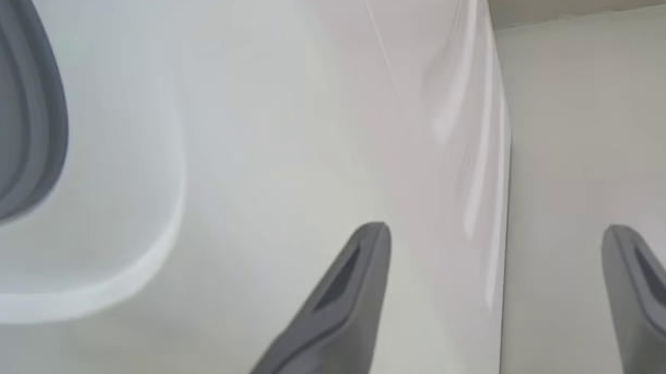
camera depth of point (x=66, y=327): 16.4 inches
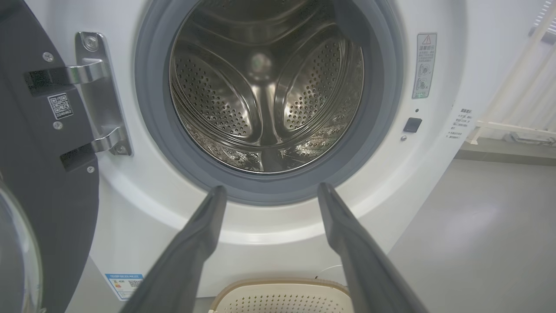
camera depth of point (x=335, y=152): 13.9 inches
